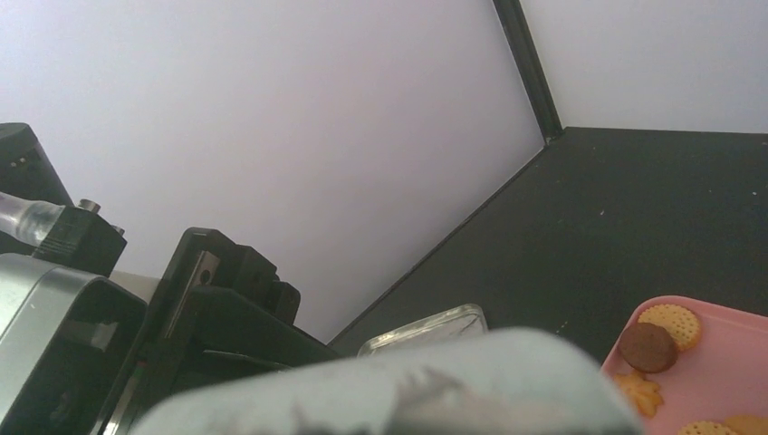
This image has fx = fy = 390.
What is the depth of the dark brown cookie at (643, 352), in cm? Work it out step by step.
True span ≈ 4.4 cm
Opposite edges: (631, 365), (666, 330)
Span in pixels = √((666 − 631)² + (365 − 330)²) = 49 px
Distance = focal length × true span ÷ span in pixels = 390 × 4.4 ÷ 49 = 35.0 cm
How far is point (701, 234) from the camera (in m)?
0.43
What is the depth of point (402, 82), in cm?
63.9
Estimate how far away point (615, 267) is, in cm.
45.6
